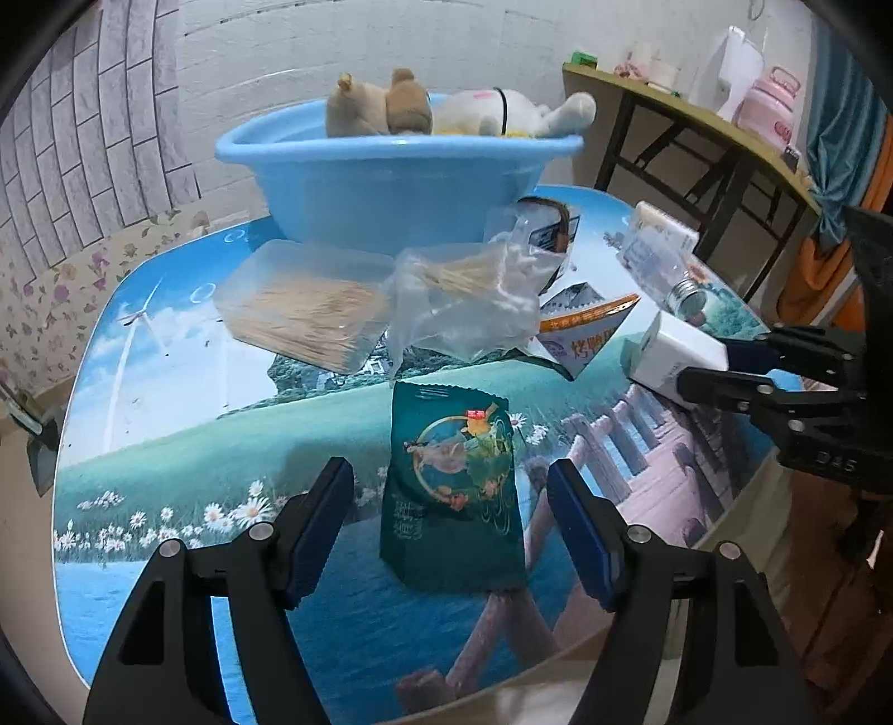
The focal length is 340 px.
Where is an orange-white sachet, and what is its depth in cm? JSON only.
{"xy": [586, 329], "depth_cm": 14.9}
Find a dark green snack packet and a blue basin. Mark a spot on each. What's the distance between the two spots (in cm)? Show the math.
Dark green snack packet: at (455, 490), depth ≈ 11.9 cm
Blue basin: at (392, 183), depth ≈ 13.8 cm
Offset in the image plane ≈ 13.2 cm
Depth offset = 13.8 - 11.9 = 1.9 cm
Total distance = √(offset in the image plane² + depth offset²) = √(13.2² + 1.9²) = 13.3 cm
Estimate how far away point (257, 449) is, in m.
0.13
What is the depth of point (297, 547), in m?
0.07
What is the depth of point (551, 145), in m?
0.14
